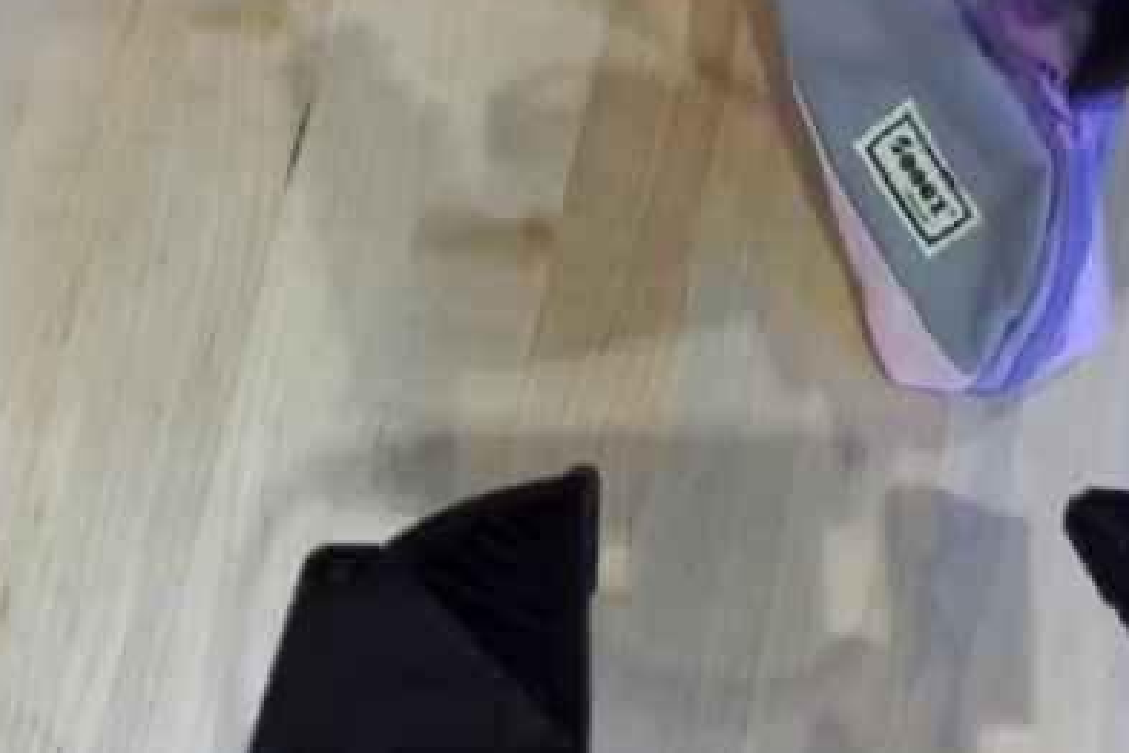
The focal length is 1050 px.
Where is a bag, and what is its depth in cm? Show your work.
Position in the image: (932, 10)
Opposite edges: (819, 163), (1116, 124)
Apparent size = sqrt((1116 - 819)**2 + (163 - 124)**2) = 300 px
Physical size ~ 8.4 cm
Depth = focal length * physical size / apparent size = 1050 * 8.4 / 300 = 29.4 cm
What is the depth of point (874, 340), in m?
0.337
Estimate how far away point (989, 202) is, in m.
0.280
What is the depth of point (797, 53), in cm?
31.2
